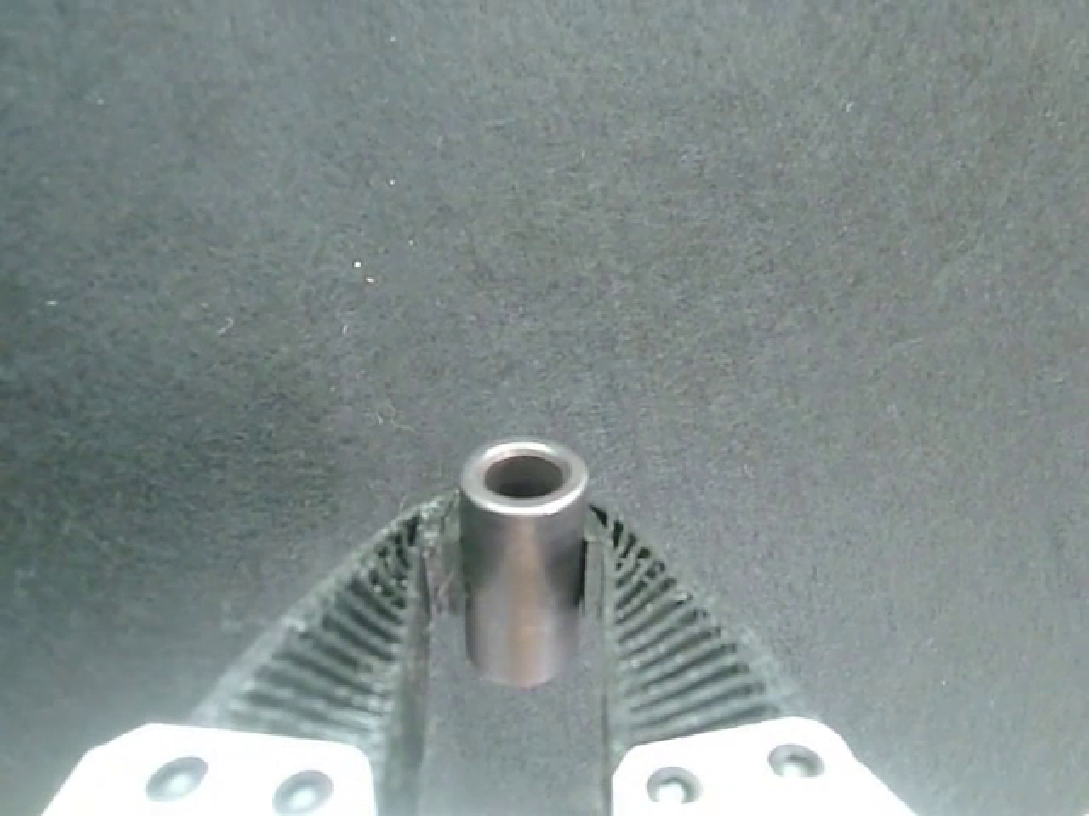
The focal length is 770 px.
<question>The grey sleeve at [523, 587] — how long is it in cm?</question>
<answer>4.0</answer>
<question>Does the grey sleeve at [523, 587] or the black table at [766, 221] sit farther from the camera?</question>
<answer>black table</answer>
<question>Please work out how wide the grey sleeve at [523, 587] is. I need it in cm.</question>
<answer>1.9</answer>
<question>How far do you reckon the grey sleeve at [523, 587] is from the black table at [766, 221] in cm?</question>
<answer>13.7</answer>
